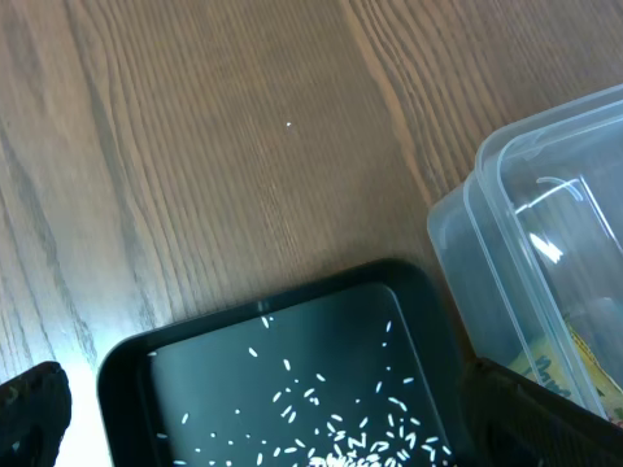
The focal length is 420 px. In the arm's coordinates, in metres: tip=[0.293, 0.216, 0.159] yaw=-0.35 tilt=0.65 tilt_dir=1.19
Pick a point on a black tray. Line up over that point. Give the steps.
Black tray: at (184, 370)
Where the gripper would land: (252, 343)
Error right in the image ≈ -0.041 m
Error up in the image ≈ -0.016 m
Image right, in the arm's axes = (cos(yaw), sin(yaw)) = (cos(-0.35), sin(-0.35)) = (0.939, -0.343)
Image up, in the arm's axes = (-sin(yaw), cos(yaw)) = (0.343, 0.939)
Move = error right · image right + error up · image up = -0.041 · (0.939, -0.343) + (-0.016) · (0.343, 0.939) = (-0.044, -0.001) m
Target = tip + move = (0.293, 0.216) + (-0.044, -0.001) = (0.249, 0.215) m
Length of the move = √((-0.044)² + (-0.001)²) = 0.044 m
Lined up before the move (within 0.02 m)? 0.044 ≥ 0.02, so no
